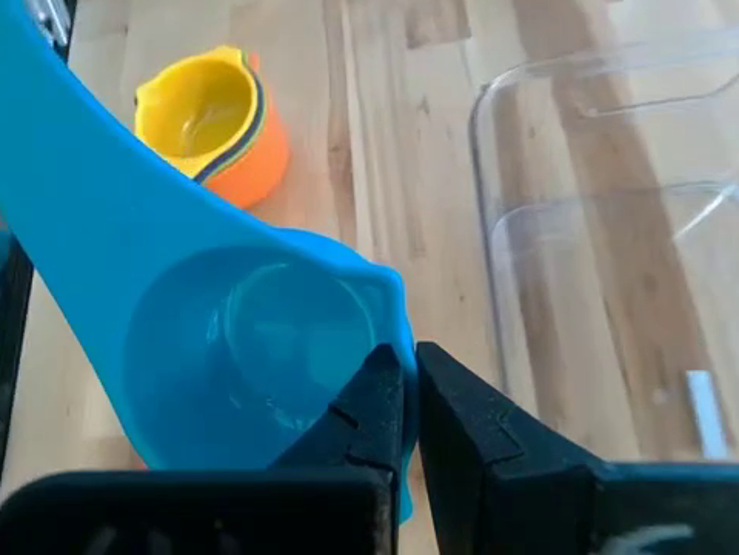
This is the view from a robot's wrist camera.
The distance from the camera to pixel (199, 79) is 29.8 cm.
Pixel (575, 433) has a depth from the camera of 25.2 cm.
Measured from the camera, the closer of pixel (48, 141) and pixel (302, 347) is pixel (48, 141).
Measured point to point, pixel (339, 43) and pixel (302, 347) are 29.8 cm apart.
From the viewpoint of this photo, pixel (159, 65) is 38.0 cm away.
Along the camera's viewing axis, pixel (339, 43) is 35.7 cm out.
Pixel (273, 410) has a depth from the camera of 12.6 cm.
